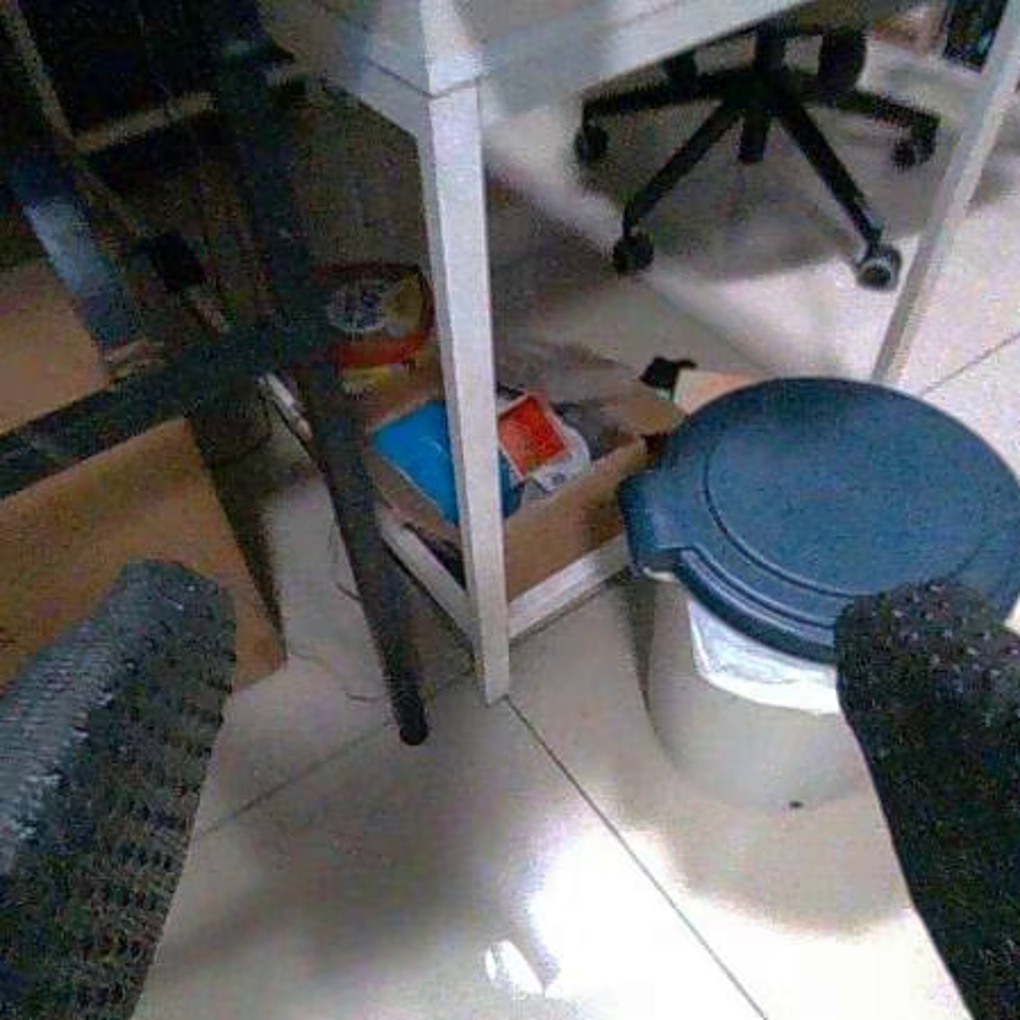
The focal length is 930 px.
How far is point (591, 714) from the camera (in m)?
0.927
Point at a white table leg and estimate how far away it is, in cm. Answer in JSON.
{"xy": [457, 341], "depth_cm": 59.7}
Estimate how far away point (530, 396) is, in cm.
91.8
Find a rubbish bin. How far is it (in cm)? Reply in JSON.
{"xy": [828, 512], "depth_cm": 64.3}
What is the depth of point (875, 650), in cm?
9.4
